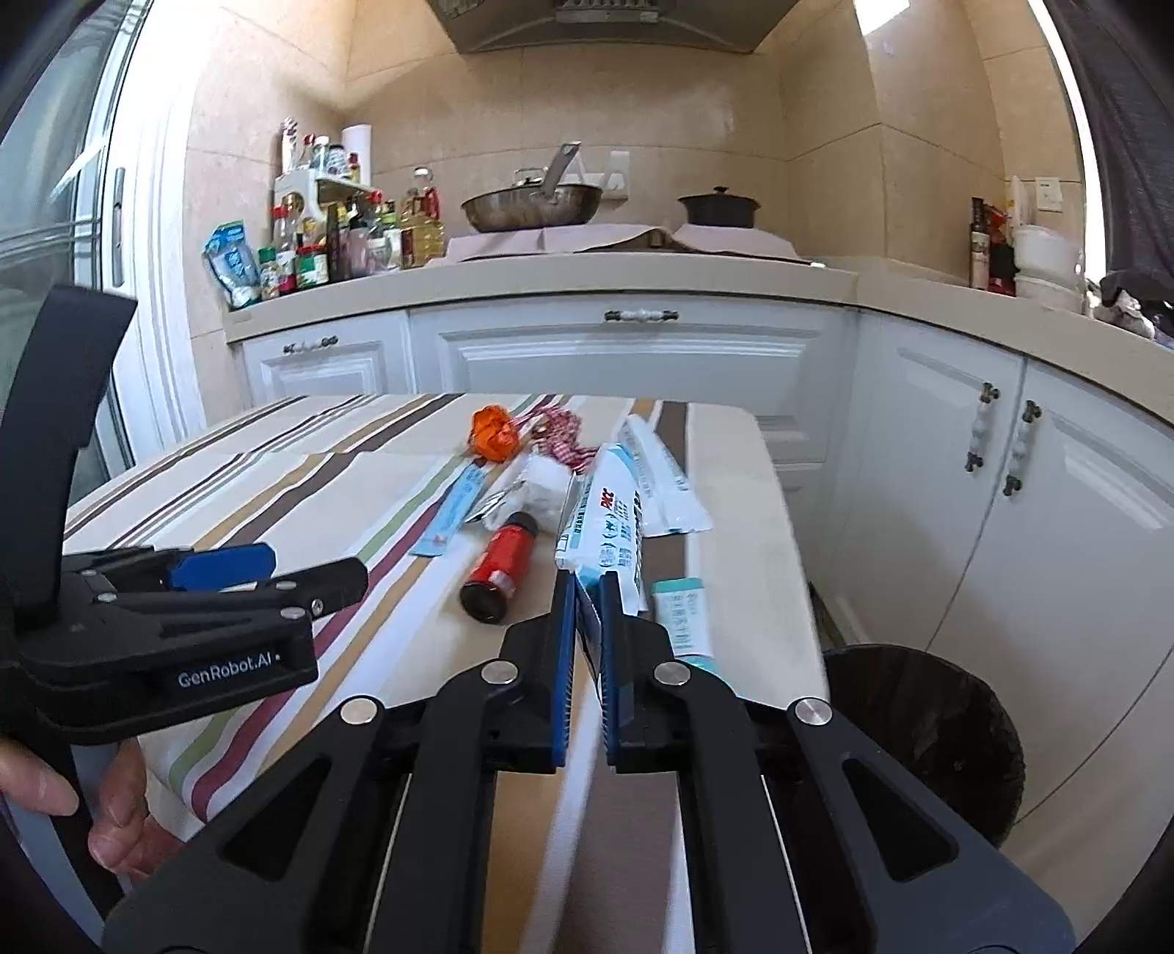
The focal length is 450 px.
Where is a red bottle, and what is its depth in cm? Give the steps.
Pixel: (486, 594)
Edges: (482, 556), (523, 577)
Apparent size = sqrt((523 - 482)^2 + (577 - 556)^2) = 46 px
Actual size: about 2.1 cm
Depth = focal length * actual size / apparent size = 450 * 2.1 / 46 = 20.5 cm
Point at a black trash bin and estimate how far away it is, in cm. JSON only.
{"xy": [935, 717], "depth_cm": 31.0}
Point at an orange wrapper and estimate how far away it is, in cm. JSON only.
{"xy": [495, 439], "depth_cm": 34.7}
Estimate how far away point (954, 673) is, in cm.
30.7
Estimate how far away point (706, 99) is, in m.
0.948
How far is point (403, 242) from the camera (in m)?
0.879
